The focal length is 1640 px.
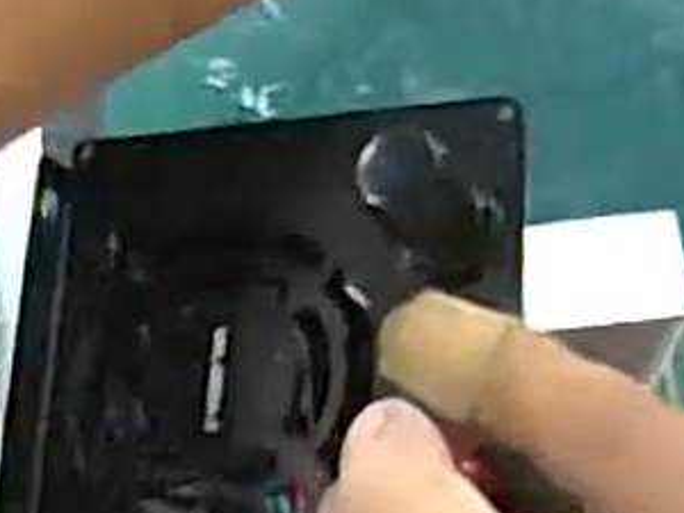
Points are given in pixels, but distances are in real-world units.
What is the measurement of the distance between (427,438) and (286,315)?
0.07 meters

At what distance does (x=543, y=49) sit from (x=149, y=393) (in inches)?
6.86

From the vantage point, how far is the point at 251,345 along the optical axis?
0.948 feet

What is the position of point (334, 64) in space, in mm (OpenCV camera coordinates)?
(-2, -49, 419)

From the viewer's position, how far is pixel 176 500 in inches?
11.10

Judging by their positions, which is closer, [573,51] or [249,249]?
[249,249]

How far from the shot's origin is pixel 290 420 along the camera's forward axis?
0.922 ft

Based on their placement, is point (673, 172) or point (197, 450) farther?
point (673, 172)

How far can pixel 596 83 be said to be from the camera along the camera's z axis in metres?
0.42

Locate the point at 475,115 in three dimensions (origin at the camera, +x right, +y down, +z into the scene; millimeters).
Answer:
(24, -25, 289)

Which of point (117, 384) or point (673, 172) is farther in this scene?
point (673, 172)

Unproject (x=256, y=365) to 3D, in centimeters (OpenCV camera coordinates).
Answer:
(-1.5, 1.9, 28.7)

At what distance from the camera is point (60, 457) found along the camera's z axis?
0.29m

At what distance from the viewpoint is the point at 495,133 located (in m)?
0.29

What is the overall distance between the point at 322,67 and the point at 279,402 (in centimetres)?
15.4

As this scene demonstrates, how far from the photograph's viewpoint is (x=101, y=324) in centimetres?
29.8

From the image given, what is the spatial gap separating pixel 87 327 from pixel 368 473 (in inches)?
3.75

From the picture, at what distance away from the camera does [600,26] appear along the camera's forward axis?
42.3 cm

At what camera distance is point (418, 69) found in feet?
1.38
